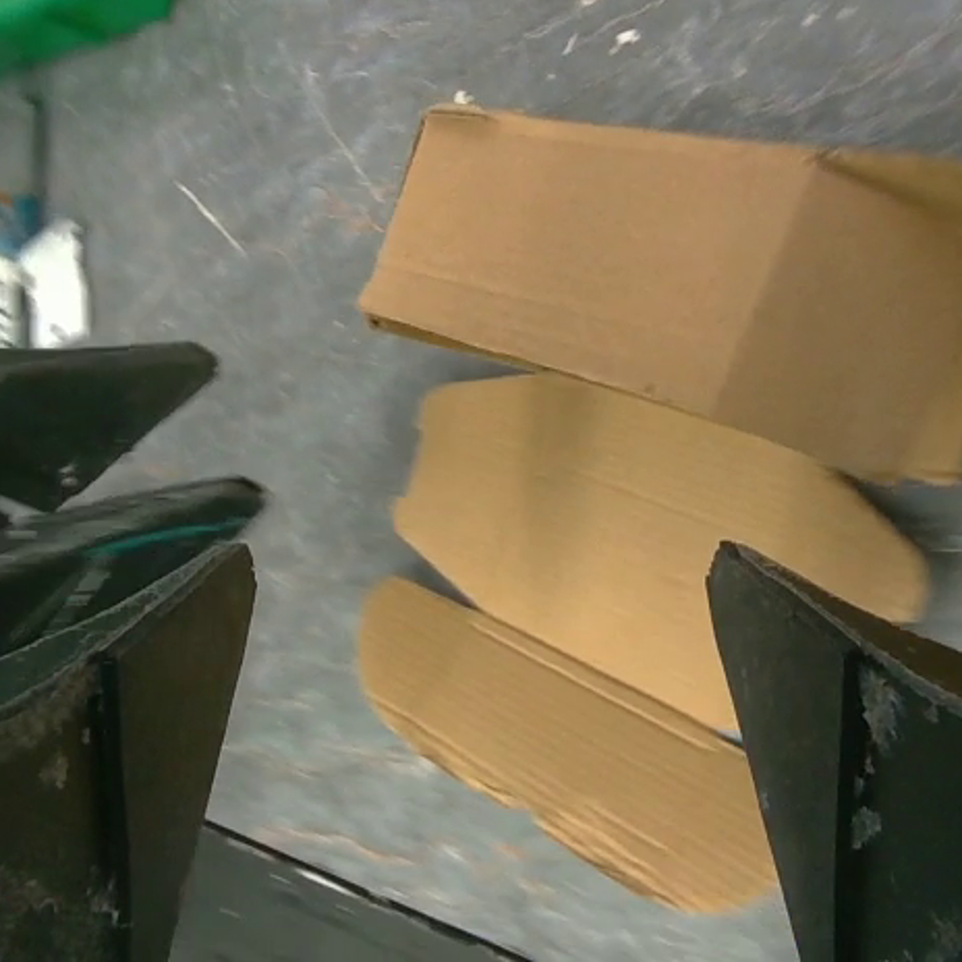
how far r the fingers from the green tray at [63, 9]
[centimetres] Digits only.
41.6

how far left or right do the fingers have to go to be in line with the cardboard at [573, 504]
[centimetres]
right by 3.5

How much further along its pointing direction must the tool tip go to reach the level of the cardboard at [573, 504] in centimetres? Digits only.
10.0

